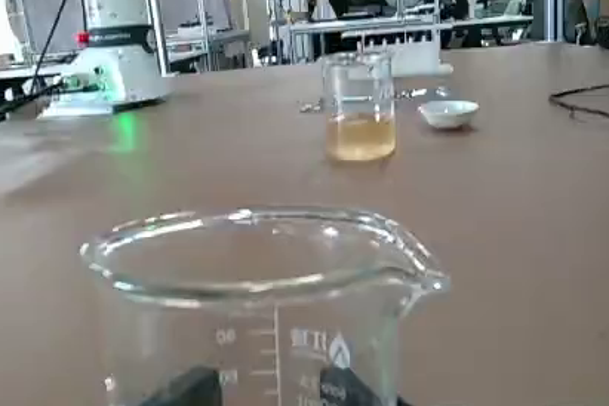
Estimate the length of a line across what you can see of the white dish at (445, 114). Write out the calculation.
True size ≈ 5.5 cm
Opposite edges: (423, 115), (471, 115)
Size in pixels = 471 − 423 = 48 px
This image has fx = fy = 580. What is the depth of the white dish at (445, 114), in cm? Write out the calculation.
Distance from the camera = focal length × true size ÷ size in pixels = 580 × 5.5 ÷ 48 = 66.5 cm
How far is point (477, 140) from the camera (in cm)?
61.0
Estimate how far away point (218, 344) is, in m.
0.106
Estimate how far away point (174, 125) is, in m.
0.863
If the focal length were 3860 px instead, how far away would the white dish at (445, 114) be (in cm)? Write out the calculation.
Distance from the camera = focal length × true size ÷ size in pixels = 3860 × 5.5 ÷ 48 = 442.3 cm
